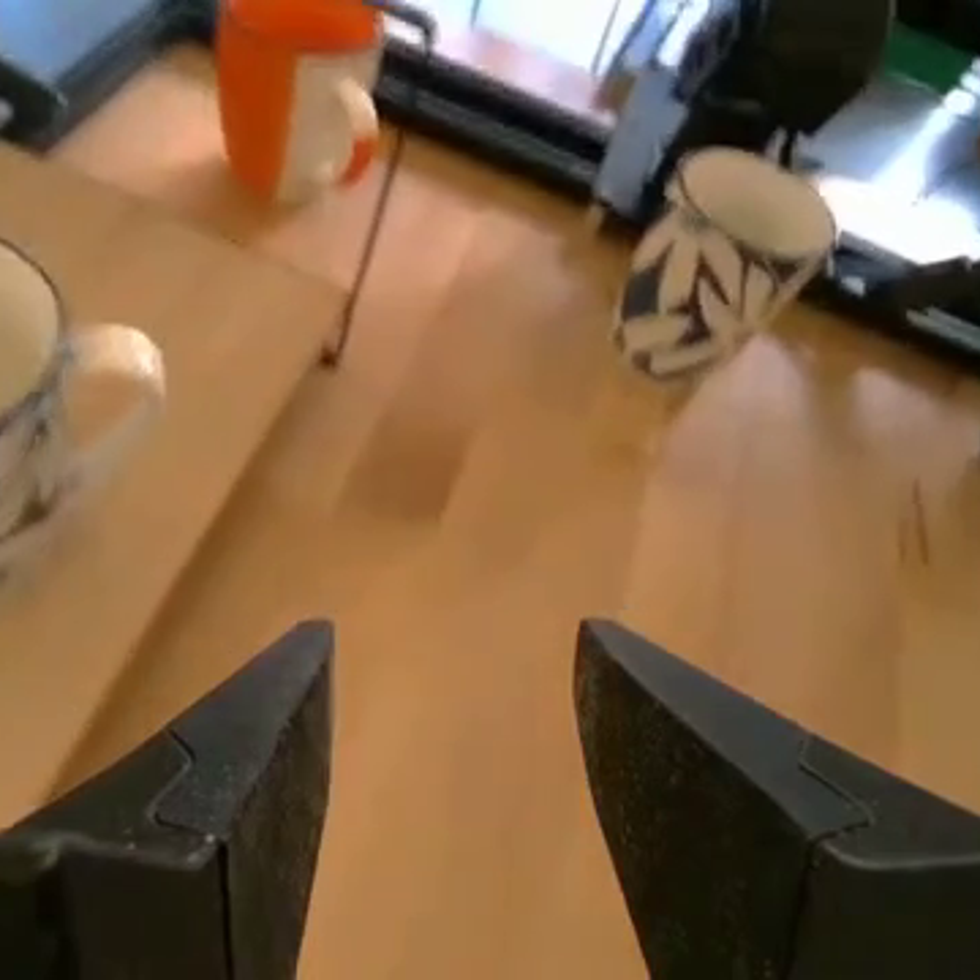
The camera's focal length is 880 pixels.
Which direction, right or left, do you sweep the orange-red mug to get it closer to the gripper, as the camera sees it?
right
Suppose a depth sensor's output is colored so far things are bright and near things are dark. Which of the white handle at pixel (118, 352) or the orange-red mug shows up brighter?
the orange-red mug
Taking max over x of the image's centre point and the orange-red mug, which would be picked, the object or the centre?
the centre
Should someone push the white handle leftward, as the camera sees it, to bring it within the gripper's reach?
no
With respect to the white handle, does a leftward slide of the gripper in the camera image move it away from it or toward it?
toward it
